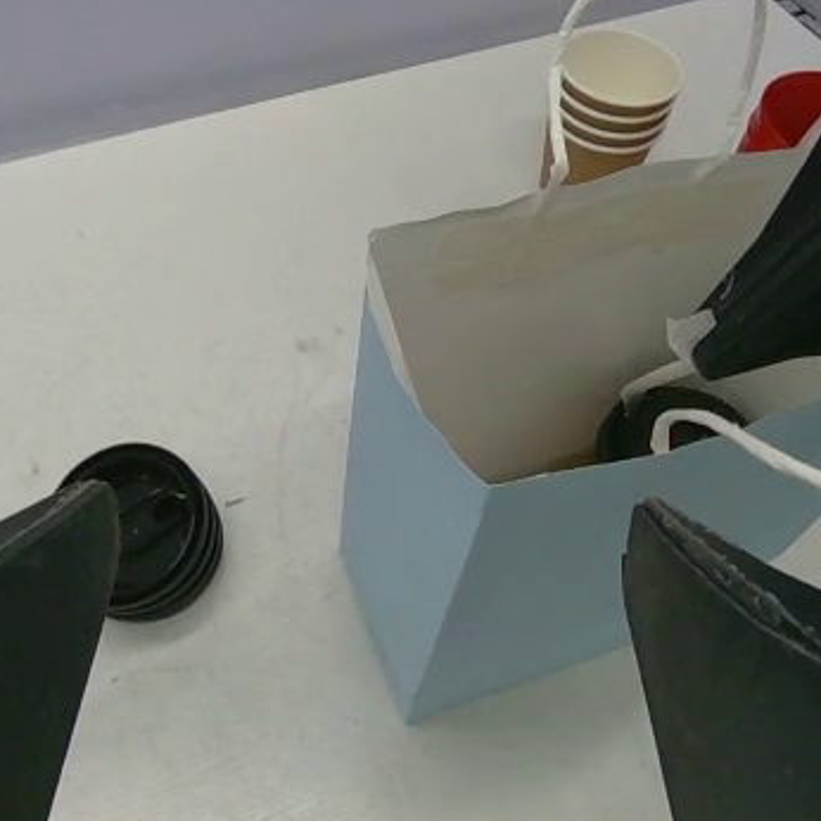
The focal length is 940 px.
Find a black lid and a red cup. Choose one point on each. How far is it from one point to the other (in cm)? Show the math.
Black lid: at (169, 518), depth ≈ 50.4 cm
Red cup: at (796, 98), depth ≈ 62.6 cm
Gap in the image plane ≈ 47.5 cm
Depth gap = 62.6 − 50.4 = 12.2 cm
Total distance = √(gap in the image plane² + depth gap²) = √(47.5² + 12.2²) = 49.0 cm
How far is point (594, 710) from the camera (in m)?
0.51
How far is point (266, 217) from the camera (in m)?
0.71
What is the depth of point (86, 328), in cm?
63.6
